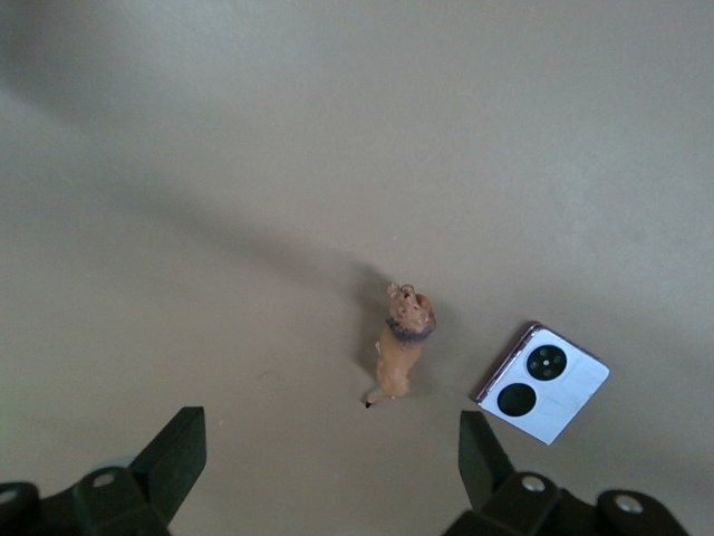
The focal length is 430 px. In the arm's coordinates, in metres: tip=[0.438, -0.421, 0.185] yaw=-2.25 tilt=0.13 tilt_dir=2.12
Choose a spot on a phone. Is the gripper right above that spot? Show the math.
Phone: pixel (547, 379)
Spot straight below the gripper: (357, 300)
Error right in the picture ≈ 0.154 m
Error up in the picture ≈ -0.065 m
Picture right, in the arm's axes = (cos(yaw), sin(yaw)) = (cos(-2.25), sin(-2.25)) = (-0.628, -0.778)
Picture up, in the arm's axes = (-sin(yaw), cos(yaw)) = (0.778, -0.628)
Move = error right · picture right + error up · picture up = 0.154 · (-0.628, -0.778) + (-0.065) · (0.778, -0.628) = (-0.147, -0.079) m
New position = tip + move = (0.438, -0.421) + (-0.147, -0.079) = (0.291, -0.500) m
Length of the move = √((-0.147)² + (-0.079)²) = 0.167 m
Lined up (within 0.02 m)? 0.167 ≥ 0.02, so no
